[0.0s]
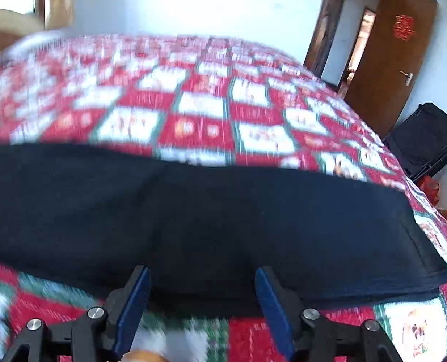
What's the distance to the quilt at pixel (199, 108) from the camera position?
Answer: 35.6cm
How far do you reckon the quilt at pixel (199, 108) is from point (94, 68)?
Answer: 41.5cm
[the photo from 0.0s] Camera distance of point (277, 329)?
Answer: 7.1cm
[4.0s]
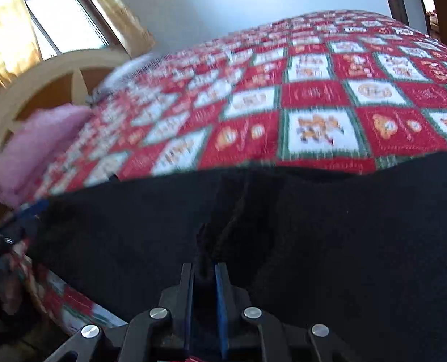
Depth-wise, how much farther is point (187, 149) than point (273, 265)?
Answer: 17.0cm
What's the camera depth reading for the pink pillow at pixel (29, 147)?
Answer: 63.7cm
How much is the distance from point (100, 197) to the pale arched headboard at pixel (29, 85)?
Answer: 130.9cm
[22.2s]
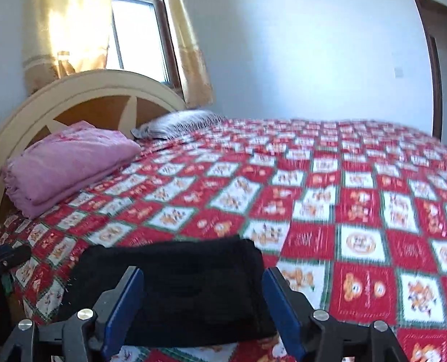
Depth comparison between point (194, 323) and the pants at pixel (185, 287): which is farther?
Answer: the pants at pixel (185, 287)
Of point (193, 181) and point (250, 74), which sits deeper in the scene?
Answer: point (250, 74)
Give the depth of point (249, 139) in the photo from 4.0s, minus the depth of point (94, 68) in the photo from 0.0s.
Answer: -25.3cm
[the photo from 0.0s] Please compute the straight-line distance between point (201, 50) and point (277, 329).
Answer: 88.6cm
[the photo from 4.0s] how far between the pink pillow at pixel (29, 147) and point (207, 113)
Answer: 79.9cm
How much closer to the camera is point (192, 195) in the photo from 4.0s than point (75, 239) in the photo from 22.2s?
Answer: 18.7cm
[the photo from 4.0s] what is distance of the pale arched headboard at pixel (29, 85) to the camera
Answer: 86.2cm
